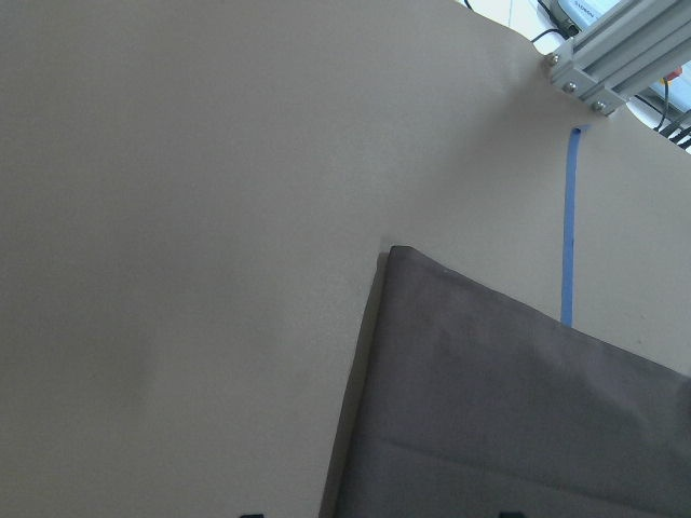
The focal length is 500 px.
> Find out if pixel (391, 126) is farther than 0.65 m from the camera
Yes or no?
No.
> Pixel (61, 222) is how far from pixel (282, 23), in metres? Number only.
0.179
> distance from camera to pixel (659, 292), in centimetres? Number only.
39.4
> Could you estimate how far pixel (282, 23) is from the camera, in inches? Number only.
12.2
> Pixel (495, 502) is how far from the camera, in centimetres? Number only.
27.4
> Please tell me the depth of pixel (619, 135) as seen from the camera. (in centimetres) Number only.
43.4
